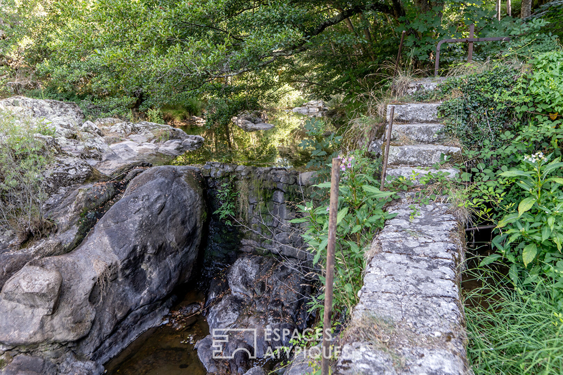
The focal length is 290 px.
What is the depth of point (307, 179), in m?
5.152
